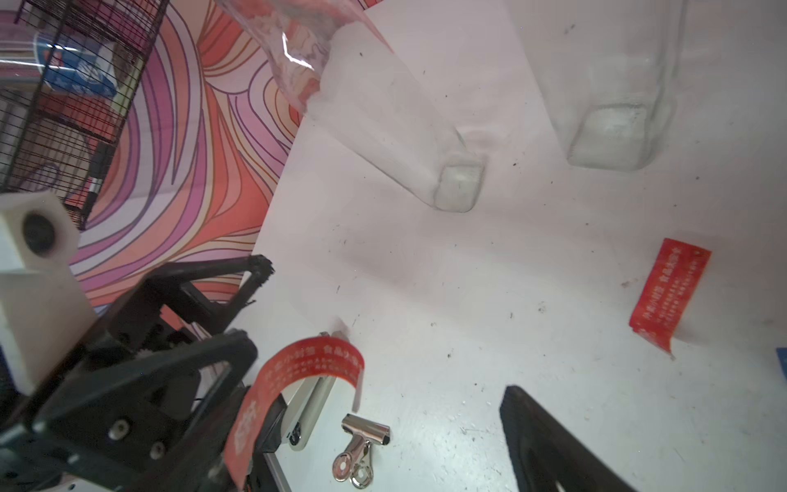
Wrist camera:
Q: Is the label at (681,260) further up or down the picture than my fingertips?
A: In the picture, the label at (681,260) appears further up.
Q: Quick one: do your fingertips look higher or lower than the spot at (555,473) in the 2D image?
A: The fingertips are higher in the 2D image.
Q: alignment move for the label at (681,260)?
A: That's 19 centimetres right and 0 centimetres up.
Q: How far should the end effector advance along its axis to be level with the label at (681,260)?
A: About 9 centimetres.
